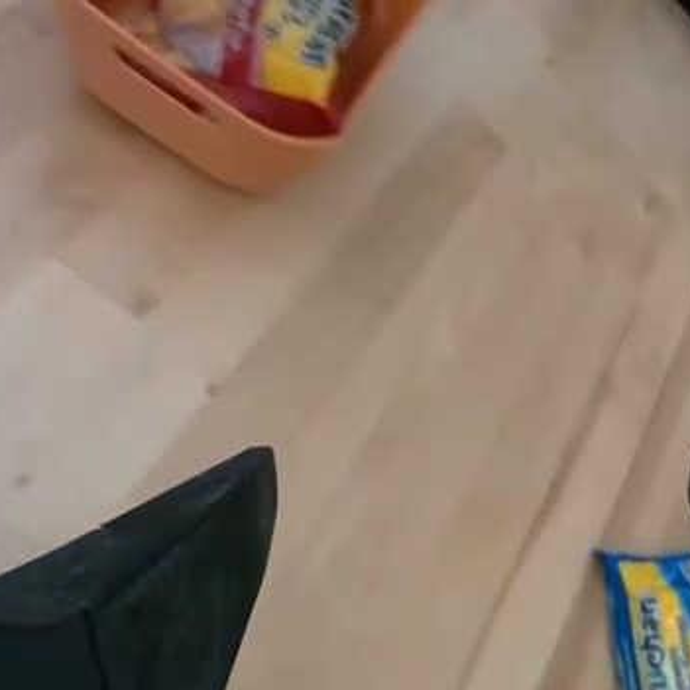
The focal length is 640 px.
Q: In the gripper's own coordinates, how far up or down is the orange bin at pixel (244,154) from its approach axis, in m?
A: 0.045 metres up
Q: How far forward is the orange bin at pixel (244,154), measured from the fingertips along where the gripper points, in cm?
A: Around 20.3 centimetres
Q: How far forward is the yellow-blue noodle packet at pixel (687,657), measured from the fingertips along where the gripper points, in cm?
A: Around 18.9 centimetres
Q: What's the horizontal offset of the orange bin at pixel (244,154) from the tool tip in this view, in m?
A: 0.097 metres to the left
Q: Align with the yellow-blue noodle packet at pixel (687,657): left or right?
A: Right
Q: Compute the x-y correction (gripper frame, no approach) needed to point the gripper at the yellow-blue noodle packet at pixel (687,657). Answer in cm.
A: 13.4 centimetres to the right / 23.1 centimetres down
